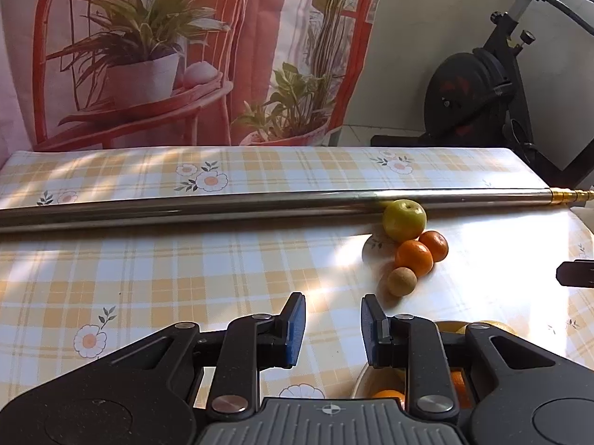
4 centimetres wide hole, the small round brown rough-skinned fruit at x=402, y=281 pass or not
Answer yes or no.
Yes.

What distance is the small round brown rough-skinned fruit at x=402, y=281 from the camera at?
Roughly 31.5 centimetres.

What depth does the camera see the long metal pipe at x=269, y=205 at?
Roughly 35.0 centimetres.

